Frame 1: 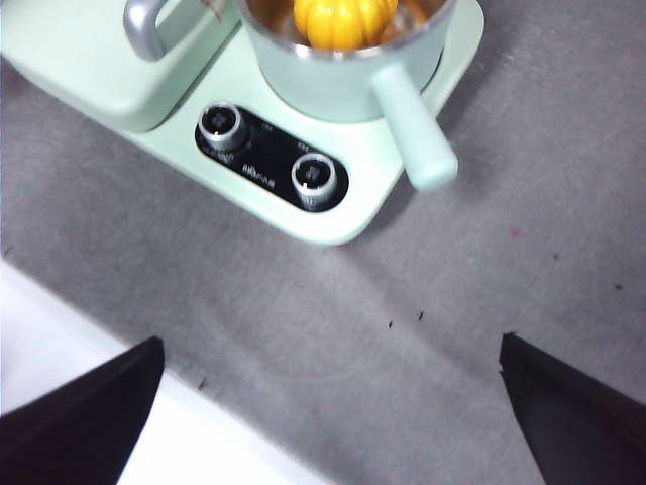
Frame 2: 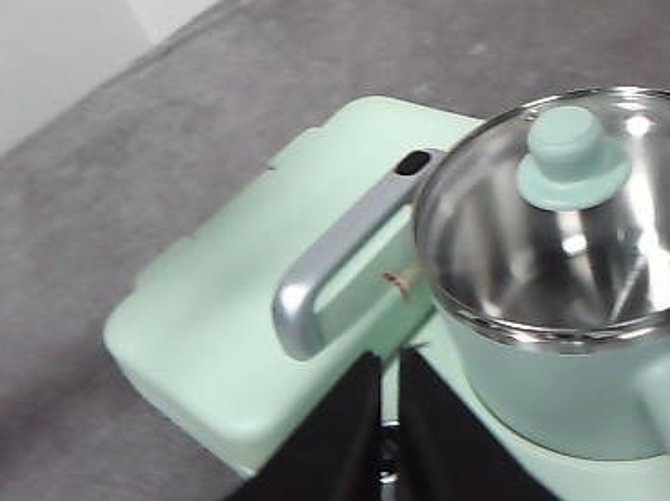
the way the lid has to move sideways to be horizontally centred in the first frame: right.
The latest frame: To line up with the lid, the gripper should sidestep right.
